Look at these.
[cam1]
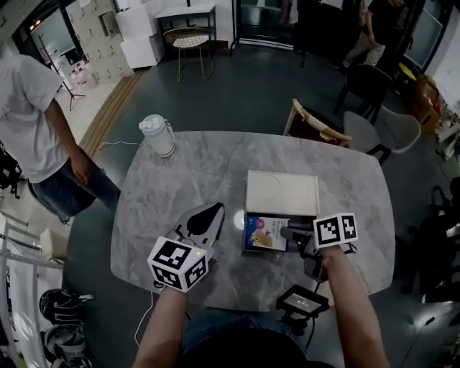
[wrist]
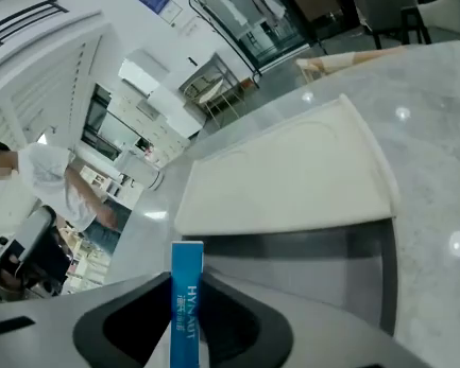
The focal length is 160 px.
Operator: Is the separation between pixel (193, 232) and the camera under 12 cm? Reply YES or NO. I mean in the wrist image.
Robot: NO.
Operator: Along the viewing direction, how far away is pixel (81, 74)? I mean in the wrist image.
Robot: Approximately 207.7 cm.
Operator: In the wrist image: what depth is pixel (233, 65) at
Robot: Approximately 217.0 cm.
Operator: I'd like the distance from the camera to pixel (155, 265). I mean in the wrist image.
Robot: Approximately 30.8 cm.
